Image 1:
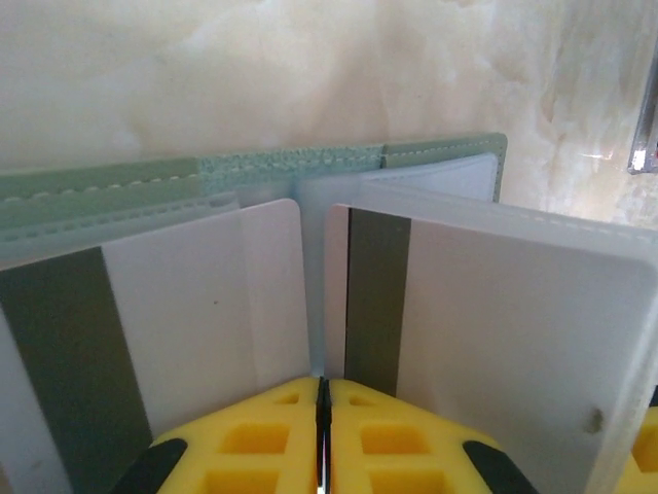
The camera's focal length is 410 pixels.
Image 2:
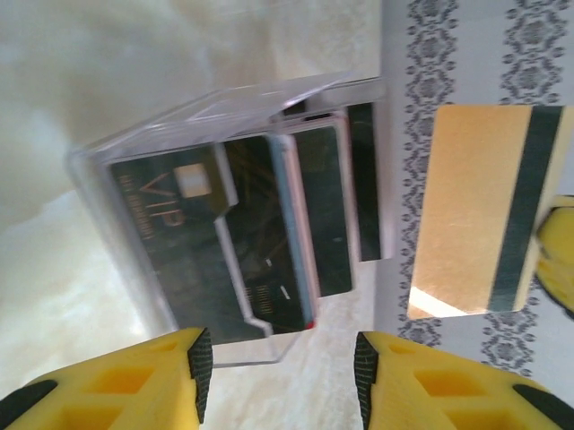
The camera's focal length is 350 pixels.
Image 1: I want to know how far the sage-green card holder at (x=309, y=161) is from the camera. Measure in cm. The range from the camera to the sage-green card holder at (x=309, y=161) is 8.5 cm.
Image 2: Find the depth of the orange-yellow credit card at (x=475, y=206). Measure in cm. By my estimate, the orange-yellow credit card at (x=475, y=206) is 13.5 cm from the camera.
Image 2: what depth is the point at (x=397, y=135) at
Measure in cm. The distance between the lens and the point at (x=397, y=135) is 58.0 cm.
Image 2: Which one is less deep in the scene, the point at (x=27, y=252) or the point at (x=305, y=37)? Looking at the point at (x=27, y=252) and the point at (x=305, y=37), the camera sits closer to the point at (x=27, y=252).
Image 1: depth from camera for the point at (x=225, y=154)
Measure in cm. Along the camera's viewing axis, the point at (x=225, y=154) is 7.3 cm out.
